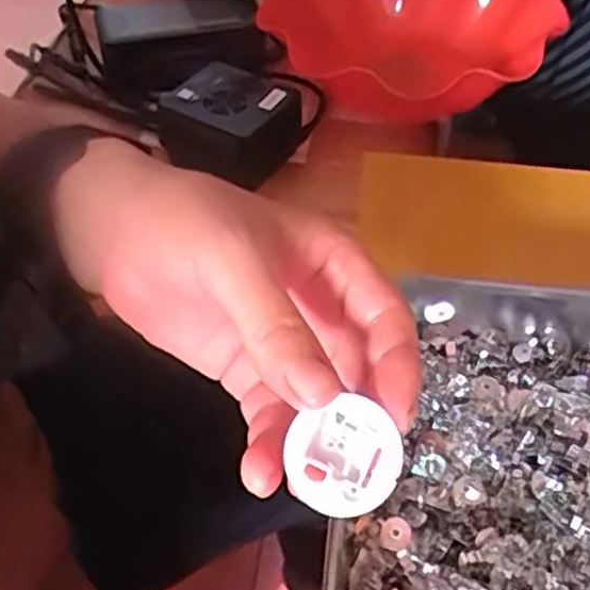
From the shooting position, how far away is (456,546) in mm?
280

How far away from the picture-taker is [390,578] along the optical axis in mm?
272

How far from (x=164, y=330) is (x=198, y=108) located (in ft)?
0.944

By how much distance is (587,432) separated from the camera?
0.310m

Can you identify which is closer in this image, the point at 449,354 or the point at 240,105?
the point at 449,354

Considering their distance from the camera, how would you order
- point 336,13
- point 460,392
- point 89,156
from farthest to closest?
point 336,13
point 460,392
point 89,156

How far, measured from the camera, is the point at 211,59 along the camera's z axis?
1.843 ft

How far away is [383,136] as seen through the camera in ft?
1.899

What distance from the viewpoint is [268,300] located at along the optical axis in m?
0.226

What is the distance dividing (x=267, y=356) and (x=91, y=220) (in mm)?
89

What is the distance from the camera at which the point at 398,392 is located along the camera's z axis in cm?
21.5

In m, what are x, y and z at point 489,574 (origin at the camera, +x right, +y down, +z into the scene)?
(0.071, 0.102, 0.274)

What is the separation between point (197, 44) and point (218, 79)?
0.060 m

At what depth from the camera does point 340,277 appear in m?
0.252

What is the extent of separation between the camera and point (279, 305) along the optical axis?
226 millimetres

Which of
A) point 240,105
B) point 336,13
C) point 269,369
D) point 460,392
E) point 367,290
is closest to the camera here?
point 269,369

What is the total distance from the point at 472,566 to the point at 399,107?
35.7cm

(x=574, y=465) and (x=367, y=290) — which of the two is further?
(x=574, y=465)

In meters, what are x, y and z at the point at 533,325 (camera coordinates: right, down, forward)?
(0.111, 0.014, 0.344)

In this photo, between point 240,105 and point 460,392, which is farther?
point 240,105

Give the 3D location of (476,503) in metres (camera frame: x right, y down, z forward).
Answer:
(0.073, 0.084, 0.300)

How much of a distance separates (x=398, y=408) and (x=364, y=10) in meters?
0.546

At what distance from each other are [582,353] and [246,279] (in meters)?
0.187
